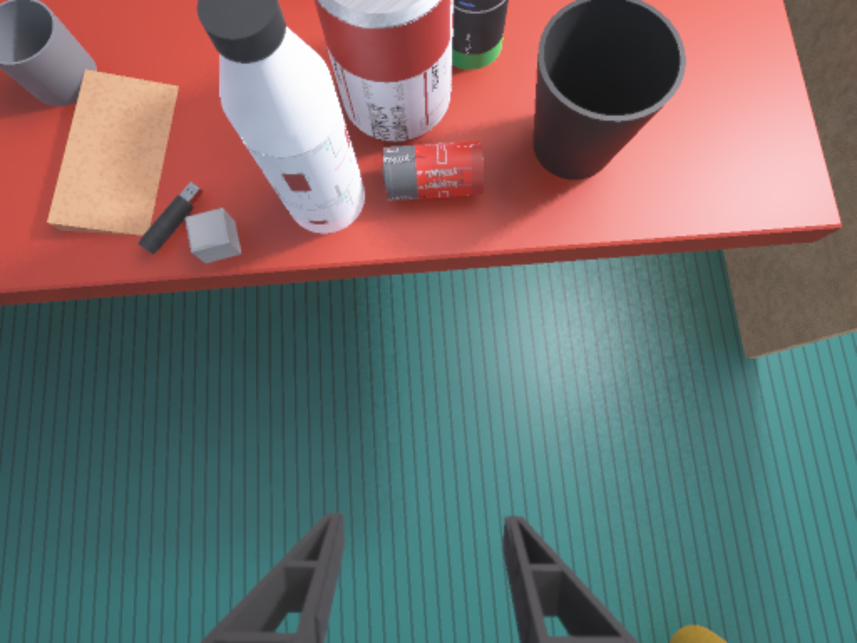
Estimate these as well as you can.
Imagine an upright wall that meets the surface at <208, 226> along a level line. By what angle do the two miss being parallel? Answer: 90 degrees
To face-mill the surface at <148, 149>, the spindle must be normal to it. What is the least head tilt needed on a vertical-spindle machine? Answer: 12 degrees
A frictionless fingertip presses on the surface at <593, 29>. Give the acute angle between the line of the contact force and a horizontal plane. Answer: 8 degrees
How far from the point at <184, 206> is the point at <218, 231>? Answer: 3.9 cm
